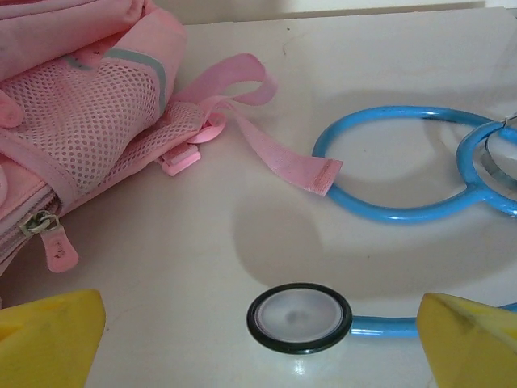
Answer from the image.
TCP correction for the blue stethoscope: Right by 0.7in, down by 1.7in
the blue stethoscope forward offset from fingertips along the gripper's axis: 1.4in
